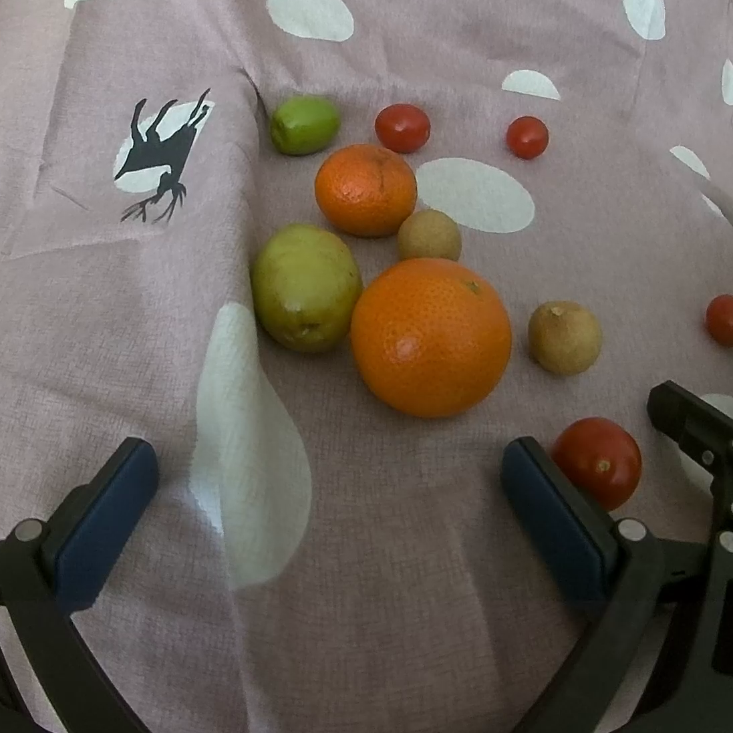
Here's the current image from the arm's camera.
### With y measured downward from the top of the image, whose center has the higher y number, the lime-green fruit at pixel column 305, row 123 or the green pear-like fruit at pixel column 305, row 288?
the green pear-like fruit

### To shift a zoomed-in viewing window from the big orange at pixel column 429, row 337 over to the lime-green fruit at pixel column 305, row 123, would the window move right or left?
left

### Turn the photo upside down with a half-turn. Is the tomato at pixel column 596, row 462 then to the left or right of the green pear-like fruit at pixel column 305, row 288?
left

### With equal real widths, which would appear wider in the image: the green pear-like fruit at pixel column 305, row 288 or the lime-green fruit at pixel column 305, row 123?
the green pear-like fruit

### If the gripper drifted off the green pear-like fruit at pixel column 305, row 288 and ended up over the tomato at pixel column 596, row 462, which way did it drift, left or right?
right

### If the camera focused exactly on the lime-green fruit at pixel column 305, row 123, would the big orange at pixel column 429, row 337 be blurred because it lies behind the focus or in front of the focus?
in front of the focus

